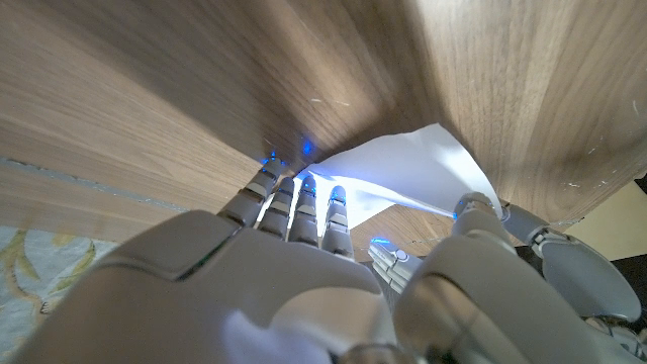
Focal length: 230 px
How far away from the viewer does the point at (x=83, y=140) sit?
roughly 0.156 m
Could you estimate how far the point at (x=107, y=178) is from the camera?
roughly 0.204 m
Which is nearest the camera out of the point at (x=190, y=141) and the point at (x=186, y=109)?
the point at (x=186, y=109)
